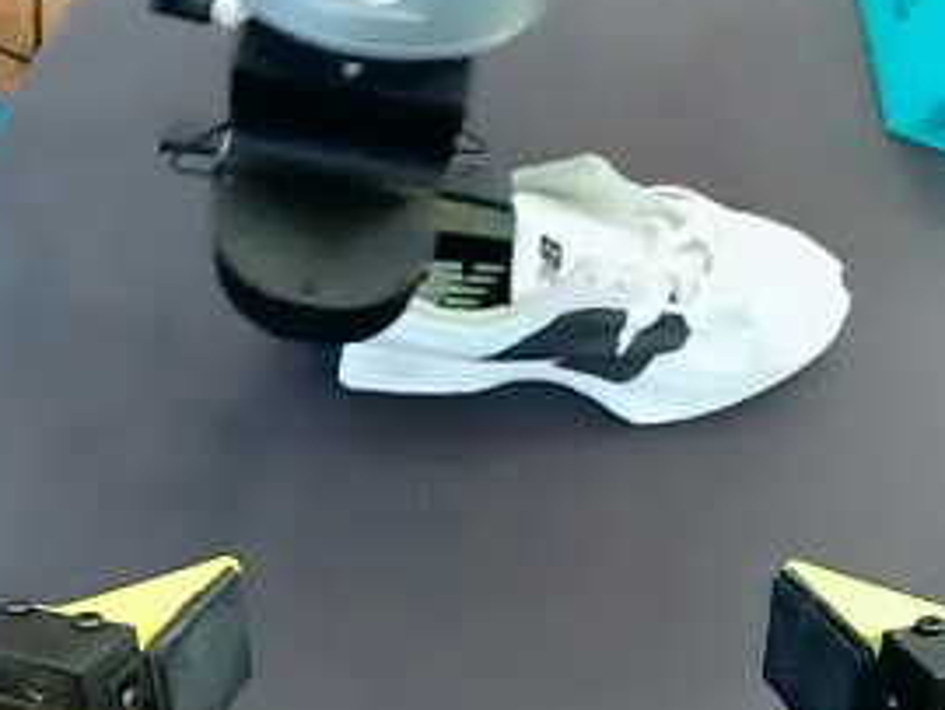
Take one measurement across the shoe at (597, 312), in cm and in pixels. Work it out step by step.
Actual size ~ 11.3 cm
Opposite edges: (587, 397), (615, 168)
Apparent size = sqrt((615 - 587)**2 + (397 - 168)**2) = 231 px
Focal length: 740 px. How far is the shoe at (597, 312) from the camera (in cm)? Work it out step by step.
Distance from the camera = focal length * actual size / apparent size = 740 * 11.3 / 231 = 36.2 cm
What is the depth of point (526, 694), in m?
0.329
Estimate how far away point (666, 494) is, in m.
0.380
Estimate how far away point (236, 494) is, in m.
0.349
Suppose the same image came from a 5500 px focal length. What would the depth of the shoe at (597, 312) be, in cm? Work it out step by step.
Distance from the camera = focal length * actual size / apparent size = 5500 * 11.3 / 231 = 269.0 cm
